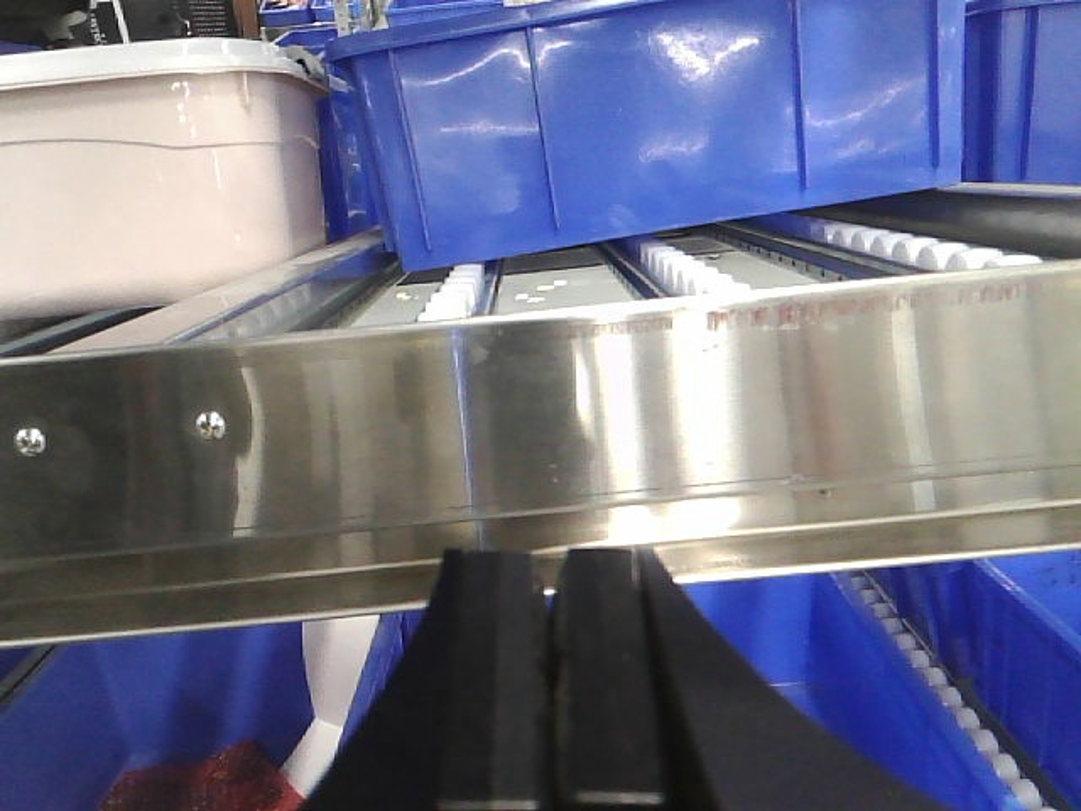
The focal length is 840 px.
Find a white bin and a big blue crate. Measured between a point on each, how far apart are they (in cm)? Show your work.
White bin: at (159, 161), depth: about 51.3 cm
Big blue crate: at (549, 125), depth: about 61.2 cm
Gap across the image: about 24.3 cm
Depth gap = 61.2 - 51.3 = 9.9 cm
Distance = sqrt(gap across the image^2 + depth gap^2) = sqrt(24.3^2 + 9.9^2) = 26.2 cm
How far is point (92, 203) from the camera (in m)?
0.521
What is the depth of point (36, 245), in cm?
53.1
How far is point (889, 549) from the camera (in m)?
0.291
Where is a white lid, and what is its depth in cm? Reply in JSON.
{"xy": [98, 63], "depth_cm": 48.0}
